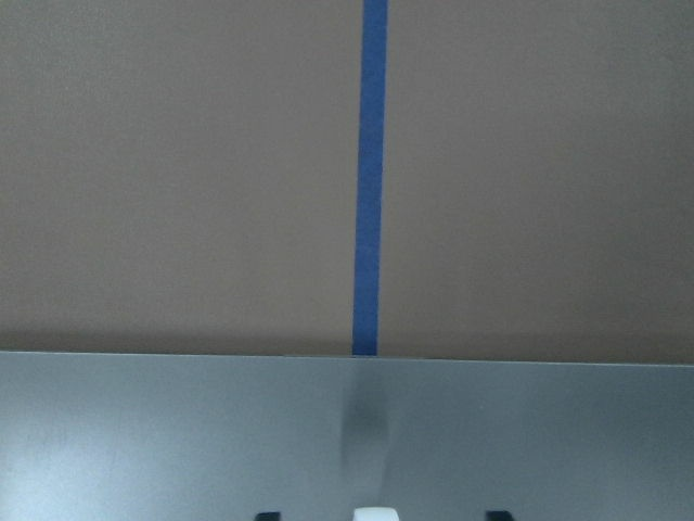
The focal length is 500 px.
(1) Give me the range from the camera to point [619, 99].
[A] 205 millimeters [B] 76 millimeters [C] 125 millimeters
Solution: A
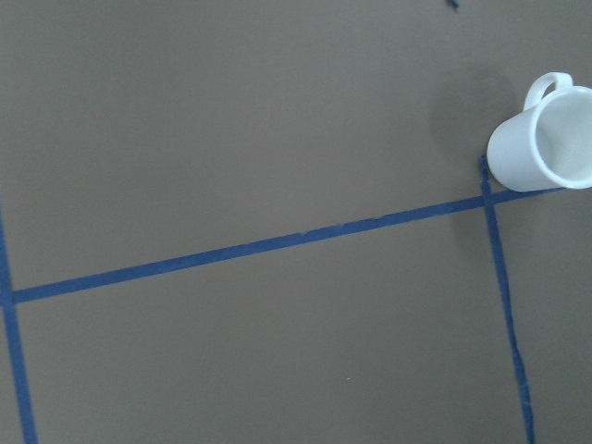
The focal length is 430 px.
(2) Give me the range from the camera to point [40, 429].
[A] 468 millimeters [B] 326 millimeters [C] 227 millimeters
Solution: B
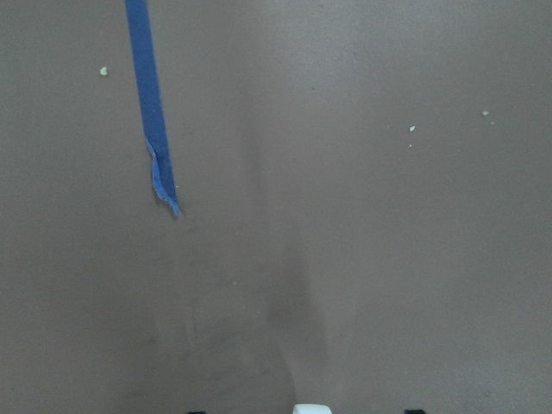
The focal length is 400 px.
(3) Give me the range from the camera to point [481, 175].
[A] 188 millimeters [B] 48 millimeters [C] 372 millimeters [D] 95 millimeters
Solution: A
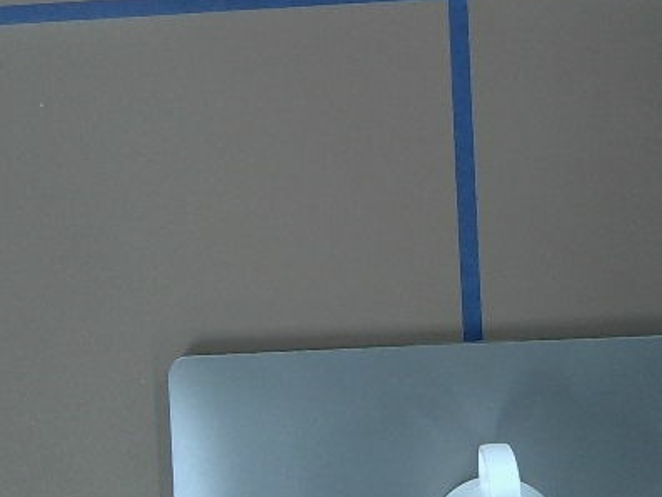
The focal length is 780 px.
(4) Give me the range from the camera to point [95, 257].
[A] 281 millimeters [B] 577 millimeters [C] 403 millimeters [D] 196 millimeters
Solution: C
